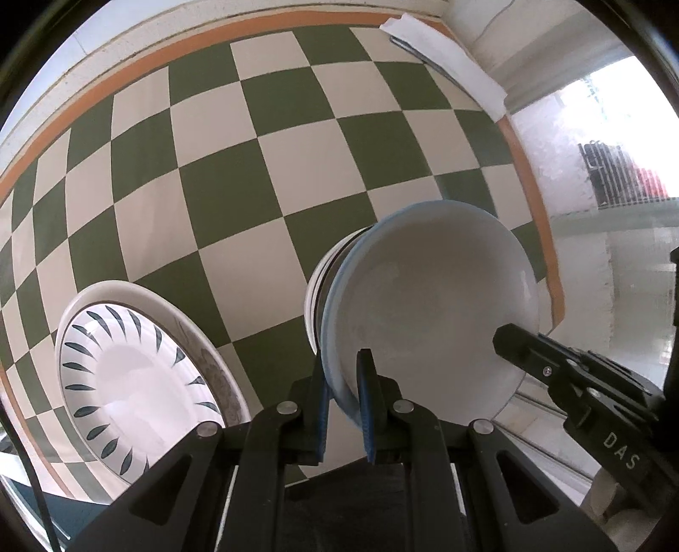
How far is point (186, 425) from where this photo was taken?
6.60 inches

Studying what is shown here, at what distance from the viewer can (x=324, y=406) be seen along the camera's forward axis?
0.266ft

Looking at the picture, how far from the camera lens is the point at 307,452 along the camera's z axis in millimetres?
62

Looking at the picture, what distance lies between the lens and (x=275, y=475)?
0.047 meters

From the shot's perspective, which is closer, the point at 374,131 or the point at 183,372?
the point at 183,372

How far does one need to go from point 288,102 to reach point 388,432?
27.7 centimetres

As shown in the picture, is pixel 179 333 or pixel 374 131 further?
pixel 374 131

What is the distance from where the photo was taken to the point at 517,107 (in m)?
0.324

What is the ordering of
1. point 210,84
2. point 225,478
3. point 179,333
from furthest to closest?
point 210,84, point 179,333, point 225,478

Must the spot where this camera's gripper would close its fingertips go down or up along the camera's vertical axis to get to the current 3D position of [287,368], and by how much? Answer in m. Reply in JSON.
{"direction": "down", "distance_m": 0.038}

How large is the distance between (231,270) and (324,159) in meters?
0.131

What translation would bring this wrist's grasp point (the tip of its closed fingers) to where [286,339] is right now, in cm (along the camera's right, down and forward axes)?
(-4.8, 1.0, 9.1)

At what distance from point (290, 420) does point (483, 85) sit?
0.430m

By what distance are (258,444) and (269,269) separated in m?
0.173

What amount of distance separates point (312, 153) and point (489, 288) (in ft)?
0.619

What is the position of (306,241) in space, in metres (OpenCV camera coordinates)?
(-0.031, -0.039, 0.222)

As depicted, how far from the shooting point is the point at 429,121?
0.805 feet

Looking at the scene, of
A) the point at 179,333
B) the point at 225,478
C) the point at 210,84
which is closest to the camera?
the point at 225,478

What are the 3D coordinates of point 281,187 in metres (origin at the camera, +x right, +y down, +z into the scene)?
(-0.054, -0.088, 0.215)

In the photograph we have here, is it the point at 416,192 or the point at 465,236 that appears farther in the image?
the point at 416,192

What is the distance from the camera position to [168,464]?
44 millimetres

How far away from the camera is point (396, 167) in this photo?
238mm

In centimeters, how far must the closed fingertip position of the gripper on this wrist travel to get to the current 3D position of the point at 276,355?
10.9

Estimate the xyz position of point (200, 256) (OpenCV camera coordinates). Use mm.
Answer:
(-122, -26, 201)

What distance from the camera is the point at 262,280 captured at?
0.215 m

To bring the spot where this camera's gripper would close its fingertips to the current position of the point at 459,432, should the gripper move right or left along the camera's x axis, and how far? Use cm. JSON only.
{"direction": "right", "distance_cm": 3.5}

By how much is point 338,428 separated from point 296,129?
295 millimetres
